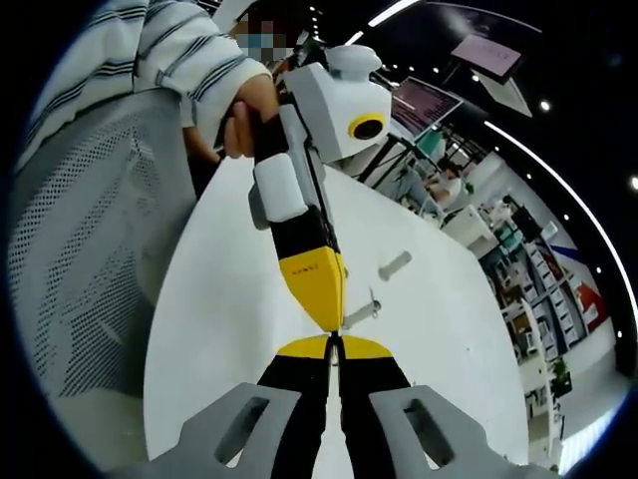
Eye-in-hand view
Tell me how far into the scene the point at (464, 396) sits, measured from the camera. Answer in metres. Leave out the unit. 0.280
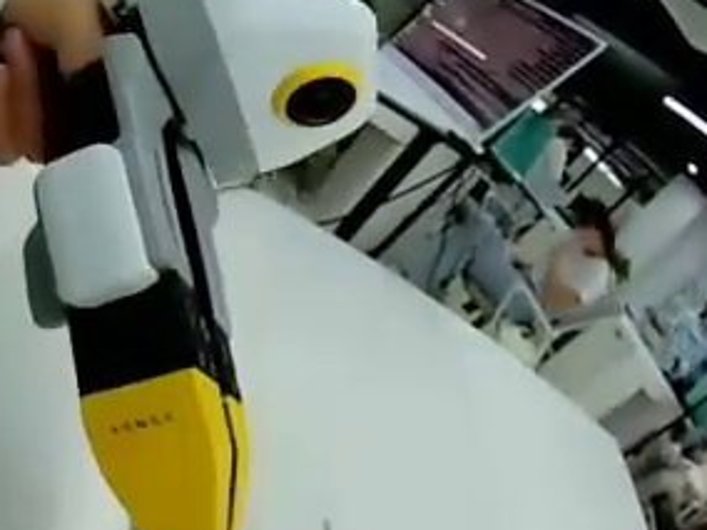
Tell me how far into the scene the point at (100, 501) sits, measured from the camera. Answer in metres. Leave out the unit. 0.208
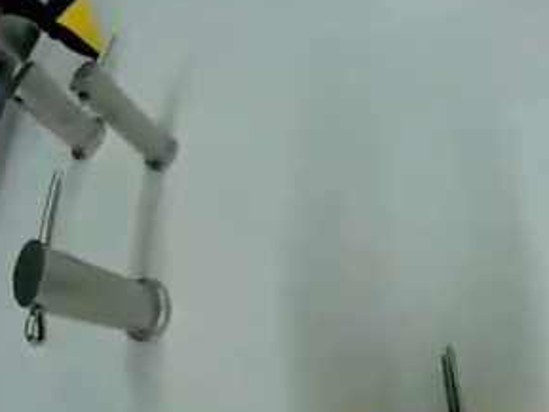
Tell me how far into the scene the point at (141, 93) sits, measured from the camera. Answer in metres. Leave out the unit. 0.222
